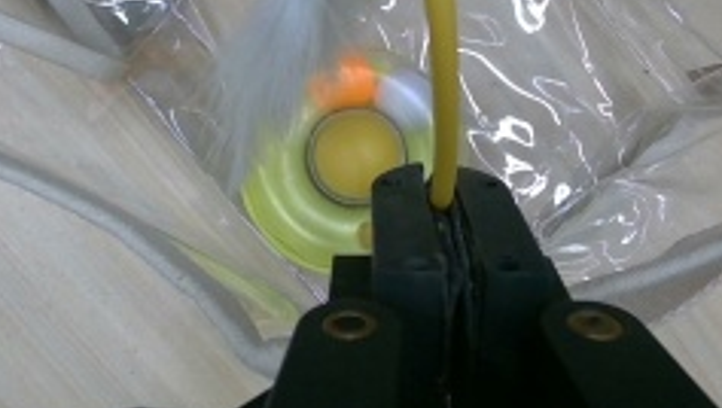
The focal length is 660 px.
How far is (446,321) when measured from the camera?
0.085 metres

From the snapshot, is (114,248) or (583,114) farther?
(583,114)

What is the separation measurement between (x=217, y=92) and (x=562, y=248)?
174 millimetres

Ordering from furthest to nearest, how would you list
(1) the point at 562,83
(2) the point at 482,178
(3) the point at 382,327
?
1. (1) the point at 562,83
2. (2) the point at 482,178
3. (3) the point at 382,327

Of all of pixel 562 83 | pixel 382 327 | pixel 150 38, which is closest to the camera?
pixel 382 327

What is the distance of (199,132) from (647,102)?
0.692 ft

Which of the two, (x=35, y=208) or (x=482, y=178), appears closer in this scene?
(x=482, y=178)

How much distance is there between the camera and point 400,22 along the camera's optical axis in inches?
11.69

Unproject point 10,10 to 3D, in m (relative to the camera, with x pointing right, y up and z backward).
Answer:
(-0.146, 0.081, -0.275)

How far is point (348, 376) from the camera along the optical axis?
0.065m

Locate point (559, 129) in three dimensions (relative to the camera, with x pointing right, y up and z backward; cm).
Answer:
(9.4, 3.5, -31.0)

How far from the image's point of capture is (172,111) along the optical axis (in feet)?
0.943

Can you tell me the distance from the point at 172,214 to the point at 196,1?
0.094 metres

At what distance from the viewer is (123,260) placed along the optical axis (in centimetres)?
29.0

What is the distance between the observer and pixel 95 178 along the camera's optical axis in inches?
11.30

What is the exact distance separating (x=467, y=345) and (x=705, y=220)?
288mm

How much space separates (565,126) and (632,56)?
0.048 metres

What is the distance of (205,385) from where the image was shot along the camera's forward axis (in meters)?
0.297

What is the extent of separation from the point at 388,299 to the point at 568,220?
0.803 feet

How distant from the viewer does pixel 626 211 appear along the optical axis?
31.7 cm

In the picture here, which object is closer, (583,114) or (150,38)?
(150,38)

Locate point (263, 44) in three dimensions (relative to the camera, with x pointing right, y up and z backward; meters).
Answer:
(-0.043, 0.071, -0.291)

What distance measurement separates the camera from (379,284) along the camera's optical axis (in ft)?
0.269
